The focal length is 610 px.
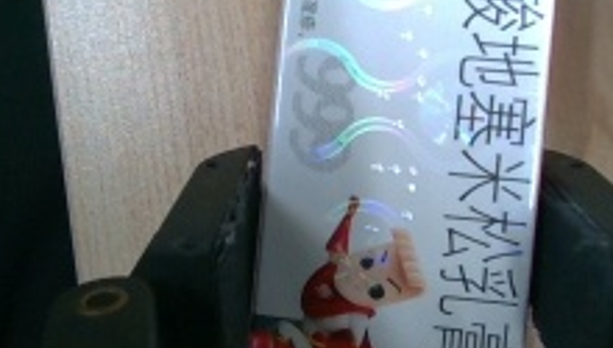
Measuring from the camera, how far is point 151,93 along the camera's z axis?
0.12 meters

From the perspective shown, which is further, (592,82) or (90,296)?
(592,82)

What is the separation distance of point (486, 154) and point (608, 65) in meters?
0.04

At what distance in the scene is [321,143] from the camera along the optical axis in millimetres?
89

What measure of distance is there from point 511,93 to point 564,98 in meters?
0.03

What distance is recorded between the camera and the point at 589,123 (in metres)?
0.11

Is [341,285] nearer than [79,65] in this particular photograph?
Yes

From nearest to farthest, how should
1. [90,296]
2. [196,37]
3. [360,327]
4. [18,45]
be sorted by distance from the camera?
[90,296]
[360,327]
[196,37]
[18,45]

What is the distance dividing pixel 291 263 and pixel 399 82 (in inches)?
1.20

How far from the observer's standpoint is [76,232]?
120 millimetres

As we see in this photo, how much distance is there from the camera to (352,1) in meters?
0.09

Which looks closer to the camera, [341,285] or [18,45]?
[341,285]

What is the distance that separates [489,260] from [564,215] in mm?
12

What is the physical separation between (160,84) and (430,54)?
0.06 m

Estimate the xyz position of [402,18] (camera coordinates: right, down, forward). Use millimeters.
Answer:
(14, -23, 88)

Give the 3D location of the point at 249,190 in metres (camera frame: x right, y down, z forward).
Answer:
(-0.008, 0.002, 0.083)

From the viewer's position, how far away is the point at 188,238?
0.07m

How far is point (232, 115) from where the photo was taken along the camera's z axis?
11.6 cm

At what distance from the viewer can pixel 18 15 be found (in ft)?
0.63

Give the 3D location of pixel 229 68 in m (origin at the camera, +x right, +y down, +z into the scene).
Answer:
(-0.014, -0.020, 0.115)

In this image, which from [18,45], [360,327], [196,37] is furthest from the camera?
[18,45]

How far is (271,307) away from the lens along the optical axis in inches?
3.25
